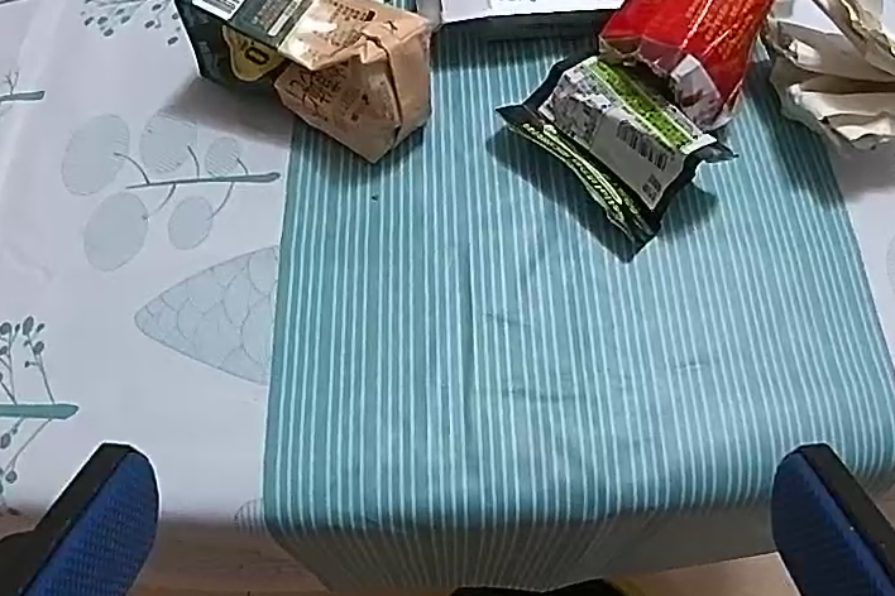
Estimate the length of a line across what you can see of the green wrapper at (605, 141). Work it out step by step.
Actual size ≈ 4.5 cm
Edges: (574, 175), (652, 91)
Size in pixels = √((652 − 574)² + (175 − 91)²) = 115 px
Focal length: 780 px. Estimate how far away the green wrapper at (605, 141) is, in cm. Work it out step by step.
Distance from the camera = focal length × actual size / size in pixels = 780 × 4.5 / 115 = 30.5 cm
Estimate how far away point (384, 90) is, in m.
0.281
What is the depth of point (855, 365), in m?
0.259
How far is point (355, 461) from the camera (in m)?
0.247
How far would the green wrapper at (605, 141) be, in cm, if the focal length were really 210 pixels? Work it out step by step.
Distance from the camera = focal length × actual size / size in pixels = 210 × 4.5 / 115 = 8.2 cm
